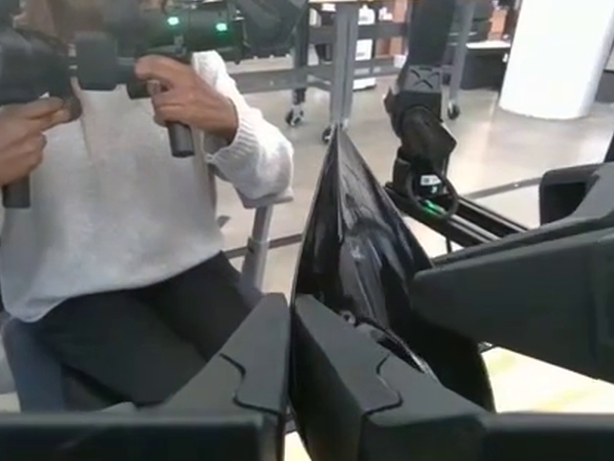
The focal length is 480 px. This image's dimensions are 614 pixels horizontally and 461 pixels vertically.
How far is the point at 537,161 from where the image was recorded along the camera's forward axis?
10.767ft

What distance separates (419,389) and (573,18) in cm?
443.9

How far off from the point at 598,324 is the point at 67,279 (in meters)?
0.725

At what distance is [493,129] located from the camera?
12.884ft

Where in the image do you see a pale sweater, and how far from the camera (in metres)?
[89, 185], 0.657 metres

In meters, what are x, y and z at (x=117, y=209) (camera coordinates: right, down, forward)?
(-0.285, -0.032, 0.692)

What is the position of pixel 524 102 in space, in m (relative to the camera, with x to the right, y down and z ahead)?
(1.735, -1.031, 4.130)

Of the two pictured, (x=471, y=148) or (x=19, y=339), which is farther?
(x=471, y=148)

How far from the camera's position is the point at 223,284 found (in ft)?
2.702

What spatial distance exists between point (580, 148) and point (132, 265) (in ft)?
11.828

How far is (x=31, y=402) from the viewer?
69.7 centimetres

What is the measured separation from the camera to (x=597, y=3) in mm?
3660

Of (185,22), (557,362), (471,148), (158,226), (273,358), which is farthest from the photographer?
(471,148)

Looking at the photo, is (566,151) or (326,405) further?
(566,151)

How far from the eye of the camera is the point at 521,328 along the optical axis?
0.383 ft

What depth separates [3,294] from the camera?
2.275ft

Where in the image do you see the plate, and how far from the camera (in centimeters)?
[340, 296], 12.6 centimeters

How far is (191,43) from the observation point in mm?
479

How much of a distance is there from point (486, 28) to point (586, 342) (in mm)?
4558
